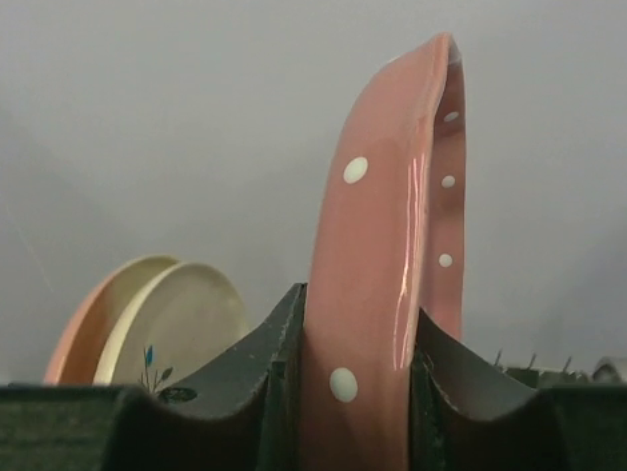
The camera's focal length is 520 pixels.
How far off is the point at (326, 463) from whoever took this picture in cm? Number only.
Answer: 10.0
Estimate the distance from the camera to the point at (552, 355). (in cm) Number only.
Answer: 64.5
The dotted pink plate at (383, 210) — depth in cm? Number only.
Answer: 10.7
What is the range offset of the point at (532, 31) behind the point at (514, 392) in cm? Number only.
Answer: 37.0
Let me know the depth of the point at (539, 46). (in cm) Number only.
Answer: 44.8
Can you estimate how far the point at (539, 46) is from the dotted pink plate at (383, 210) in cm? Number only.
Answer: 42.2
